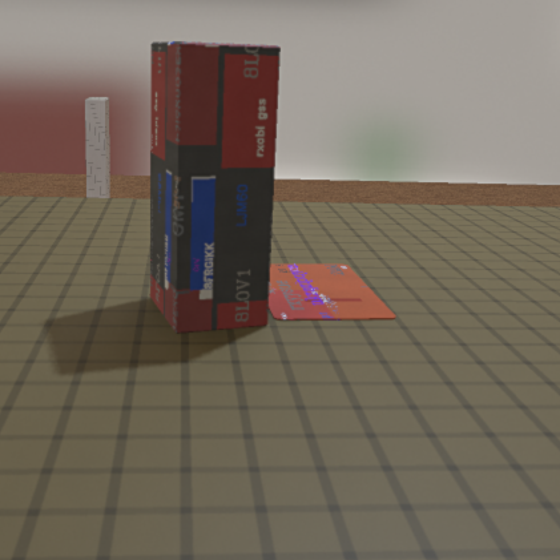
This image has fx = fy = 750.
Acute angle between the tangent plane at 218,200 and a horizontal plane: 90 degrees
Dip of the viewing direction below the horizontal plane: 17 degrees
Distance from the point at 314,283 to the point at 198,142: 0.12 m
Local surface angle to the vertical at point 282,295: 90 degrees
